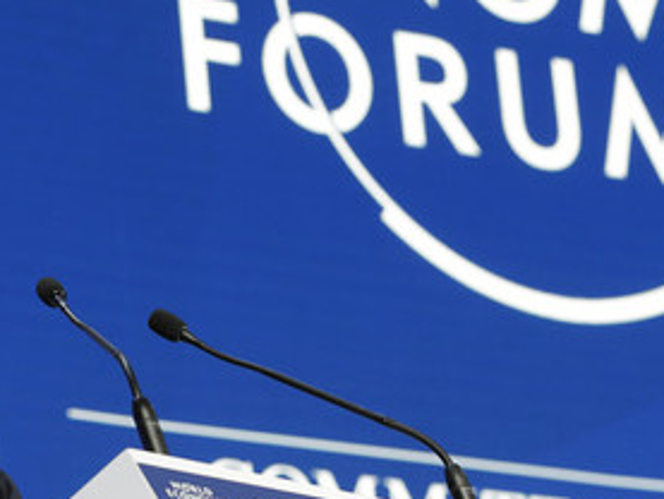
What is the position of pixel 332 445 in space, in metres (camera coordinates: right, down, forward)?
(0.00, 0.36, 8.29)

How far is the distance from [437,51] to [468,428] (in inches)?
34.7

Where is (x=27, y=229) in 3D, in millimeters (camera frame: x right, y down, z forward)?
(-543, -36, 8024)

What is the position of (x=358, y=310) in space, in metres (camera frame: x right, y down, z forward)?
(0.05, 0.12, 8.58)

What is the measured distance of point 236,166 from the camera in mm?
8537

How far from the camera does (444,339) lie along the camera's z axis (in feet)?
28.5

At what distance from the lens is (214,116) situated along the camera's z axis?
8.54 m

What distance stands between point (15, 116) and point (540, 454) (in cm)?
125

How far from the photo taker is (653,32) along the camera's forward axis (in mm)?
9490

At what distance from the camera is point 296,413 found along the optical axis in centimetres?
830

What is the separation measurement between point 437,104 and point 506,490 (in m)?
0.92

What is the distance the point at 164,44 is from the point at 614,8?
4.24 ft

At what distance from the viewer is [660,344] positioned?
9.04 metres

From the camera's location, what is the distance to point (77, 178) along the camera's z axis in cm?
821

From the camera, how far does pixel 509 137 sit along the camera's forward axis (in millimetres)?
9097

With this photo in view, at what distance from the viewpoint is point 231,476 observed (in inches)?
150

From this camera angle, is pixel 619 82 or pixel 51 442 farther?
pixel 619 82

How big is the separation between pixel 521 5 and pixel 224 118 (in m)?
0.98

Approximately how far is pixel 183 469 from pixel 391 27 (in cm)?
534
